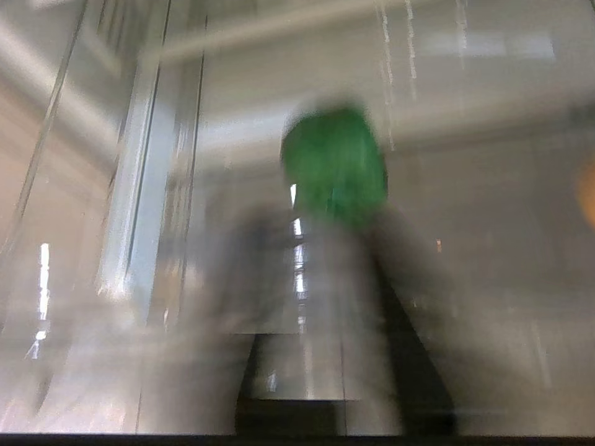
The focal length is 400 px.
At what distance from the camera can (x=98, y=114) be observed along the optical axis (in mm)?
358

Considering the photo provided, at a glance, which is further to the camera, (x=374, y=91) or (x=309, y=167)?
(x=374, y=91)

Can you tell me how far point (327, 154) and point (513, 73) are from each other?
21.2cm

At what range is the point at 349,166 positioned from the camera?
262 mm

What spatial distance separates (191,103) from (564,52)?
1.097 ft

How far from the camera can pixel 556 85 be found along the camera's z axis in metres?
0.353

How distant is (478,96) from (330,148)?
0.605ft

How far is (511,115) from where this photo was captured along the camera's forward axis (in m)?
0.365

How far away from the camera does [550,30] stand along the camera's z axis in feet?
1.143

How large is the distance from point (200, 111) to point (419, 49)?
21.0 cm

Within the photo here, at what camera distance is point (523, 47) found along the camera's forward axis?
352mm

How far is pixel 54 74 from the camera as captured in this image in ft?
1.042

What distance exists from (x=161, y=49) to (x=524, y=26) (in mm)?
324

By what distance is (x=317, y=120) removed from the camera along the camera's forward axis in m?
0.265

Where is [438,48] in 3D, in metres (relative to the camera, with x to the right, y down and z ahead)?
(0.125, -0.156, 0.360)

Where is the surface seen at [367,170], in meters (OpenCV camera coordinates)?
(0.045, -0.034, 0.265)

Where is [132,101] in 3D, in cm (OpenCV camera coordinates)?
(-15.4, -11.2, 36.3)

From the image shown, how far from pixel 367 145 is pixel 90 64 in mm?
247

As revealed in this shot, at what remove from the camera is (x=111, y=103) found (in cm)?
35.8

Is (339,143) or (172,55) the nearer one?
(339,143)
